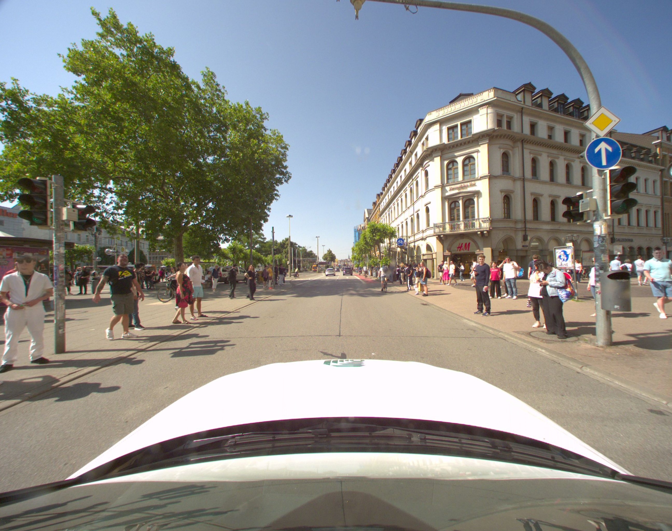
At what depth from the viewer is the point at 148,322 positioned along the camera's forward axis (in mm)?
7317

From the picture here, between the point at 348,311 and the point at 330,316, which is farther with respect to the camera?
the point at 348,311

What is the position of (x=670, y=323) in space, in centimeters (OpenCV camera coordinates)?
(758, 135, 579)

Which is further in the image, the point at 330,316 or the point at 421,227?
the point at 421,227

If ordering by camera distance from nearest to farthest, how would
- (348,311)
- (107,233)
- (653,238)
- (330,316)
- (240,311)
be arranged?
(330,316)
(348,311)
(240,311)
(653,238)
(107,233)

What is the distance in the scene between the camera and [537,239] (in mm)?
24513

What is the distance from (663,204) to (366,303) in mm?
45803

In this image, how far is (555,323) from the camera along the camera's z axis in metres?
6.27

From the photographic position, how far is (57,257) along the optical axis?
15.3ft

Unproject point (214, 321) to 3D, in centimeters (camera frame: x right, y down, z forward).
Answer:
(-375, 168, 748)

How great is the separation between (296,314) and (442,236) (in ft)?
64.1

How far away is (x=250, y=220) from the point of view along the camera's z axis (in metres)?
24.4

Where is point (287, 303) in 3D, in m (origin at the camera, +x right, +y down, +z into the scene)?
(-2.29, 1.67, 10.87)

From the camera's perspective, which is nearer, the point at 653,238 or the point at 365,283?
the point at 365,283

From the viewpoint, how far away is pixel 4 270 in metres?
10.3

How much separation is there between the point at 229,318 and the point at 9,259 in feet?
35.3

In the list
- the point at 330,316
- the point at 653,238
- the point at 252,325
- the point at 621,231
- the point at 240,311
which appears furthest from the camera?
the point at 653,238

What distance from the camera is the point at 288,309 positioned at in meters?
9.18

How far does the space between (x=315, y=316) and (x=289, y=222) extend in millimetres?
45327

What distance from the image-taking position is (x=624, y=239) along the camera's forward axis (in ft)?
94.0

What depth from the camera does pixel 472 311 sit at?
8.49m

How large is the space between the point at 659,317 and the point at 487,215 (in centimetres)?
1750

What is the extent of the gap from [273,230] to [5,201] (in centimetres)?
1642
